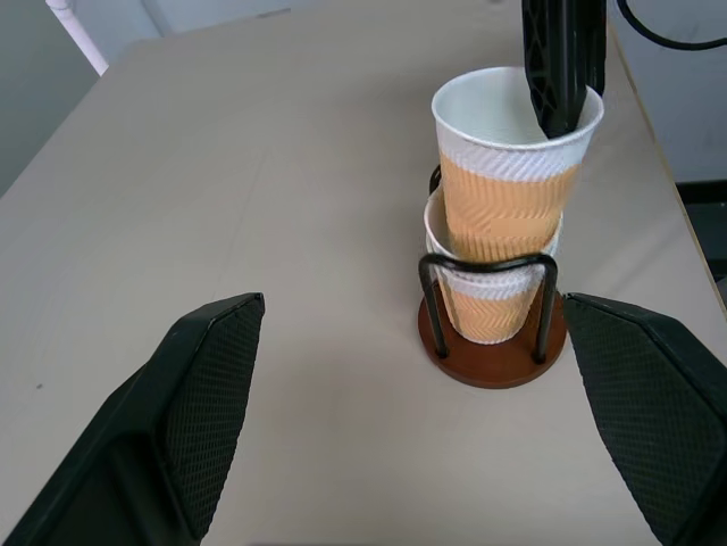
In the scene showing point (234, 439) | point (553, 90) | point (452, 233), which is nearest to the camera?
point (234, 439)

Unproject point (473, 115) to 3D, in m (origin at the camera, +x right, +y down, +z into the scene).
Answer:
(0.057, -0.083, 0.234)

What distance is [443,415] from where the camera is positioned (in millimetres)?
297

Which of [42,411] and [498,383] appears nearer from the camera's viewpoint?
[498,383]

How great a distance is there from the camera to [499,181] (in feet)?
0.631

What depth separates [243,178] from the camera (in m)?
0.493

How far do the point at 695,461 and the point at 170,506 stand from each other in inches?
2.97

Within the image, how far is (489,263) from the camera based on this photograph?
9.17 inches

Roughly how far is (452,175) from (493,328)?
0.120m

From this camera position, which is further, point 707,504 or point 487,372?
point 487,372

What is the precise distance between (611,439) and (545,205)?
13.9 cm

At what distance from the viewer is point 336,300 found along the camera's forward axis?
14.41 inches

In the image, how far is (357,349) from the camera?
1.102 ft

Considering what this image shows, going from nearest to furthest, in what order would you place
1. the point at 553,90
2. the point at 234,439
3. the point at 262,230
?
1. the point at 234,439
2. the point at 553,90
3. the point at 262,230

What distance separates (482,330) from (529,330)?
0.038 meters

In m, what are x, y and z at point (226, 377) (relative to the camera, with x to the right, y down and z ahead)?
(-0.025, 0.019, 0.080)

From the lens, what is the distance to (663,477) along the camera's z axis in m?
0.070

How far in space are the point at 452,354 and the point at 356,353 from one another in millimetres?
72

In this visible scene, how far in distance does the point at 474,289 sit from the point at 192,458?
0.684 ft

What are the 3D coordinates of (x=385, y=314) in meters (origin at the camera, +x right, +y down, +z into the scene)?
(0.016, 0.032, 0.347)

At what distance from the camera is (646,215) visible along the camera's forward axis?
34.4cm

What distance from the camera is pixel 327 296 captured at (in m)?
0.371

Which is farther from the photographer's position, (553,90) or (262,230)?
(262,230)
